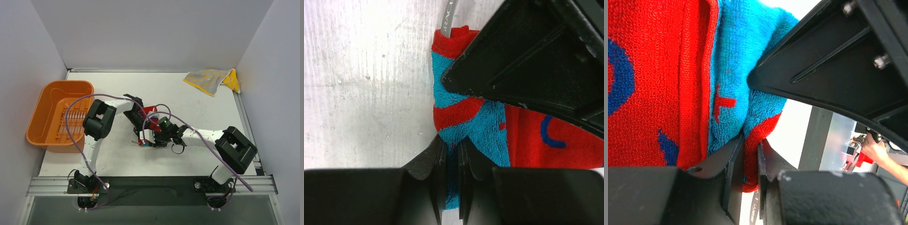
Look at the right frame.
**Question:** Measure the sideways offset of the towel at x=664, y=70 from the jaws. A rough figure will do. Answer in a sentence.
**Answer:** The TCP must translate sideways to align with the towel at x=664, y=70, by 4cm left.

